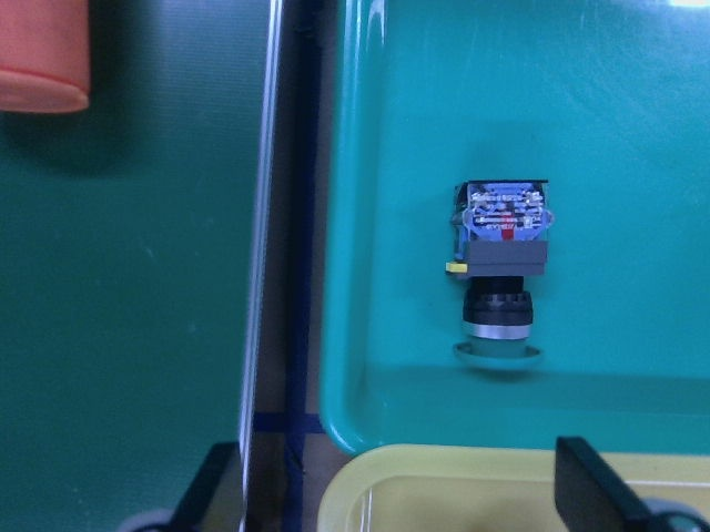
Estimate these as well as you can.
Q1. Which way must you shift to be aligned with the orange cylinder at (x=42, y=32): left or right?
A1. Left.

